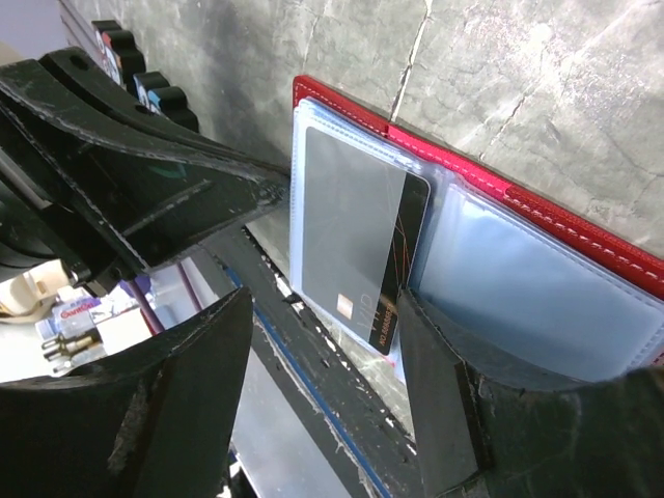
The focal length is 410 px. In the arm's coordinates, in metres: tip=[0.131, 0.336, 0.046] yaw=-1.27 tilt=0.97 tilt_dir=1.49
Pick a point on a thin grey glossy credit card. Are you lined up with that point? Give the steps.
Thin grey glossy credit card: at (359, 239)
Spot straight below the gripper: (367, 278)
Offset right in the image: about -0.005 m
Offset up in the image: about 0.016 m
Image right, in the arm's axes = (cos(yaw), sin(yaw)) = (cos(-1.27), sin(-1.27)) = (0.296, -0.955)
Image up, in the arm's axes = (-sin(yaw), cos(yaw)) = (0.955, 0.296)
Move = offset right * image right + offset up * image up = -0.005 * (0.296, -0.955) + 0.016 * (0.955, 0.296) = (0.014, 0.010) m
New position = tip + move = (0.131, 0.336) + (0.014, 0.010) = (0.145, 0.346) m
Length of the move = sqrt(0.014^2 + 0.010^2) = 0.017 m
Lined up (within 0.02 m)? 0.017 < 0.02, so yes
